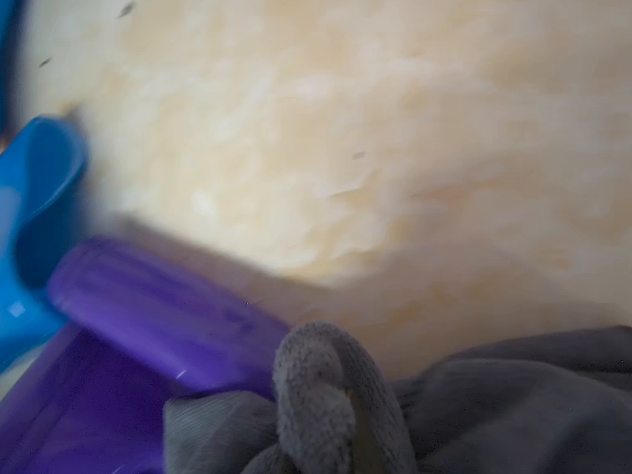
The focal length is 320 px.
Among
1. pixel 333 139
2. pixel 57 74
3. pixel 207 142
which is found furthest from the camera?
pixel 57 74

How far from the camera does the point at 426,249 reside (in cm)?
14.0

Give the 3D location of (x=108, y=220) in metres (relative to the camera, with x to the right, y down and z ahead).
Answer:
(-0.142, -0.011, 0.225)

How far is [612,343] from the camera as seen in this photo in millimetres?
110

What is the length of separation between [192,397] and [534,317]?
14.9cm

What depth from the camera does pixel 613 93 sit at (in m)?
0.111

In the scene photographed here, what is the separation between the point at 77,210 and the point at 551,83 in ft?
0.957

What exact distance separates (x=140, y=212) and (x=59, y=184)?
0.181 feet

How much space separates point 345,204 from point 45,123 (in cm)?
20.8

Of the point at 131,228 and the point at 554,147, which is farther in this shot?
the point at 131,228

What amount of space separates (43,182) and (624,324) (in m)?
0.307

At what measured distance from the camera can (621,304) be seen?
11.3 centimetres

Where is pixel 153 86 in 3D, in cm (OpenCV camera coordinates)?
(-10.3, -9.0, 20.5)

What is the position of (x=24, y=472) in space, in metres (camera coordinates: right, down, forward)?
(-0.121, 0.091, 0.140)

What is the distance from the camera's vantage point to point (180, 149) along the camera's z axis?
0.197 m

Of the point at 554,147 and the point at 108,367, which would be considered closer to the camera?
the point at 554,147

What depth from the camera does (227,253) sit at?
18.4 centimetres

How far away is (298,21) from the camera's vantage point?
0.534 feet

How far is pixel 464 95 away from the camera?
0.132 metres

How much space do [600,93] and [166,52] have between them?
22.5cm

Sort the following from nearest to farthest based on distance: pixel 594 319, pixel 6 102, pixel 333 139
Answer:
pixel 594 319 < pixel 333 139 < pixel 6 102

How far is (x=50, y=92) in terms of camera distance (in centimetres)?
24.8

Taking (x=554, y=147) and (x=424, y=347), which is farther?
(x=424, y=347)
